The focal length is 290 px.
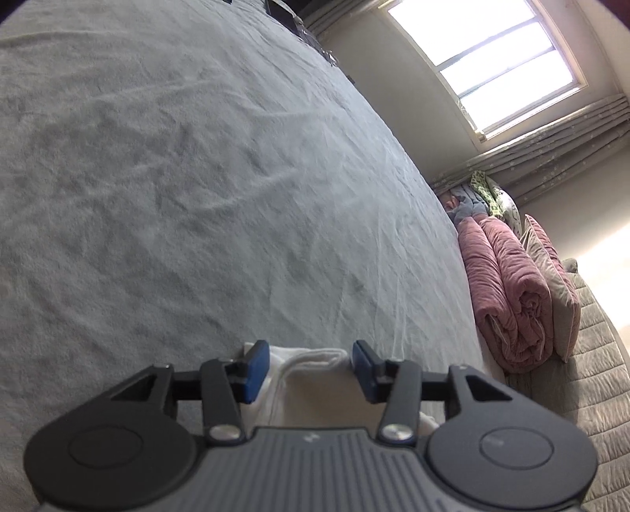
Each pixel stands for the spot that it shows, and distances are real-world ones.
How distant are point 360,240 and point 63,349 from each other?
14.49 inches

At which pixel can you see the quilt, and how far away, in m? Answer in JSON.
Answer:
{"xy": [508, 292], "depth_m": 0.893}

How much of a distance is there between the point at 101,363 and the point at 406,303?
1.400 feet

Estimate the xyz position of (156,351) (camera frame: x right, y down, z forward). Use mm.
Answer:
(-85, 41, 143)

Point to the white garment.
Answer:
(315, 360)

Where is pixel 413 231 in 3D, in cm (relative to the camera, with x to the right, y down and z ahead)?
(25.2, -11.1, 68.2)

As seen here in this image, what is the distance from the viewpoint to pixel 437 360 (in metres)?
0.472

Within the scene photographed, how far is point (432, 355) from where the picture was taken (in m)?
0.457

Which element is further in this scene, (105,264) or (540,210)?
(540,210)

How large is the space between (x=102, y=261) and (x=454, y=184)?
93.51 inches

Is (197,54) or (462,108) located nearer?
(197,54)

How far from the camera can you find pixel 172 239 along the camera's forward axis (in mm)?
181

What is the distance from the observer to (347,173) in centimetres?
49.4

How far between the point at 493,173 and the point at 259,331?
96.20 inches

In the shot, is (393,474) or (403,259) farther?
(403,259)

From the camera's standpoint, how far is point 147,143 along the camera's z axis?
0.626 ft

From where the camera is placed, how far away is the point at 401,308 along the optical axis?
17.01 inches

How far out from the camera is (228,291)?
201mm

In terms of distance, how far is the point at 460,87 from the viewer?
184.1 centimetres
